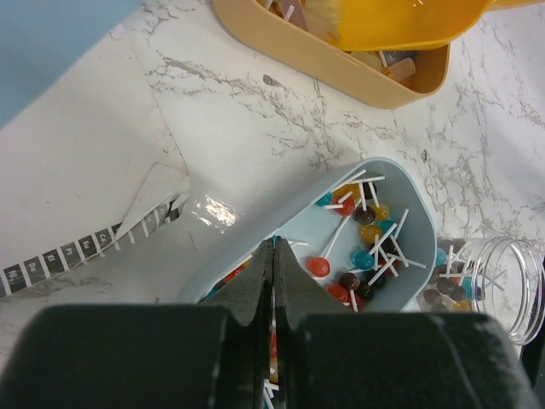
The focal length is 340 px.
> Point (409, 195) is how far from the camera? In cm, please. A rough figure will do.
around 24 cm
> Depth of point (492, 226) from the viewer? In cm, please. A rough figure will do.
around 35 cm
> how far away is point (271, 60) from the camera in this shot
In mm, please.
around 240 mm
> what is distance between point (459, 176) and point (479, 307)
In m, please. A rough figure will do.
around 0.13 m
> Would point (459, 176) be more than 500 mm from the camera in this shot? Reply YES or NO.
NO
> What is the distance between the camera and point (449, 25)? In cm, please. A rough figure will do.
around 22 cm
